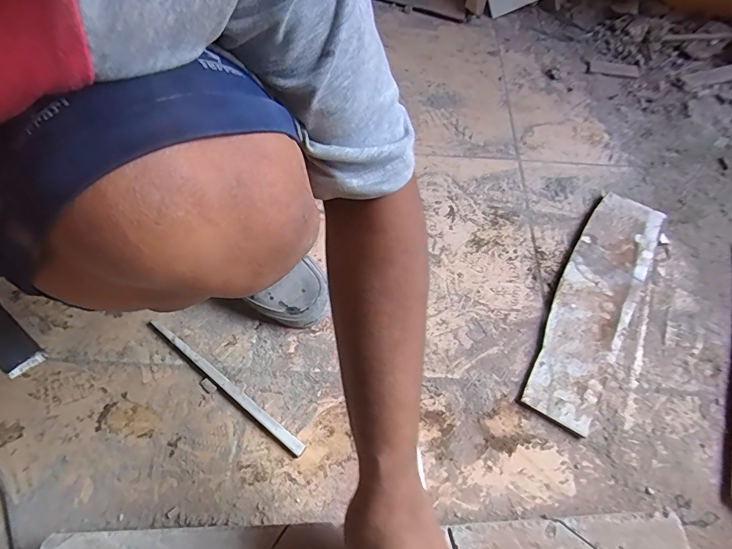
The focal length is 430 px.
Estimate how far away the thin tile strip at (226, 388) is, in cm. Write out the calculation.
Edges: (152, 321), (302, 453)
Real span ~ 25.1 cm
Span in pixels = sqrt((302 - 152)**2 + (453 - 321)**2) = 200 px
Depth = focal length * real span / span in pixels = 430 * 25.1 / 200 = 54.0 cm
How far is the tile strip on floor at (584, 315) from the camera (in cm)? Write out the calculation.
Edges: (632, 200), (550, 420)
Real span ~ 33.5 cm
Span in pixels = sqrt((632 - 550)**2 + (420 - 200)**2) = 235 px
Depth = focal length * real span / span in pixels = 430 * 33.5 / 235 = 61.3 cm
